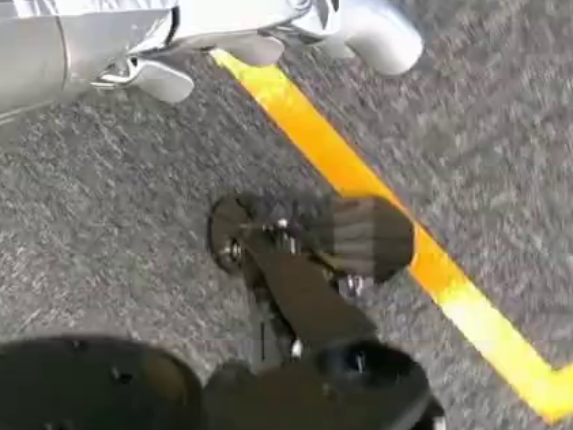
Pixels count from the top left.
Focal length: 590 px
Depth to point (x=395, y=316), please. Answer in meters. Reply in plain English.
Point (x=395, y=316) is at a depth of 0.335 m.
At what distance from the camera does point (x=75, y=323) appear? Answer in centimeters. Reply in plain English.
Point (x=75, y=323) has a depth from the camera of 40.2 cm.
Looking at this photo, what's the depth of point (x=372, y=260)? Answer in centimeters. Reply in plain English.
In this image, the depth of point (x=372, y=260) is roughly 32.0 cm.
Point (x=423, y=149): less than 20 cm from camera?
no
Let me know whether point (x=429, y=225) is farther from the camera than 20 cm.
yes
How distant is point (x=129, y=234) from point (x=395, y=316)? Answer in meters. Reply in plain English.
The actual distance between point (x=395, y=316) and point (x=129, y=234) is close to 0.173 m.
